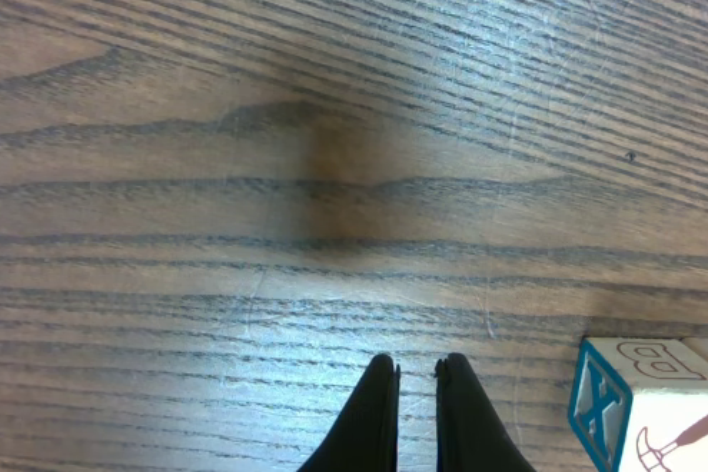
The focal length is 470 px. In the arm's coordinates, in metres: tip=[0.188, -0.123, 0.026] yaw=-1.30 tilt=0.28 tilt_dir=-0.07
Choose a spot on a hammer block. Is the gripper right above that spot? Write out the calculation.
Hammer block: at (657, 405)
Where the gripper would land: (395, 309)
Gap right in the image: about 0.062 m
Gap up in the image: about -0.014 m
Image right, in the arm's axes = (cos(yaw), sin(yaw)) = (cos(-1.30), sin(-1.30)) = (0.267, -0.964)
Image up, in the arm's axes = (-sin(yaw), cos(yaw)) = (0.964, 0.267)
Move = gap right * image right + gap up * image up = 0.062 * (0.267, -0.964) + (-0.014) * (0.964, 0.267) = (0.003, -0.064) m
Goal = tip + move = (0.188, -0.123) + (0.003, -0.064) = (0.191, -0.187) m
Distance to move = sqrt(0.003^2 + (-0.064)^2) = 0.064 m
Lined up (within 0.02 m)? 0.064 >= 0.02, so no
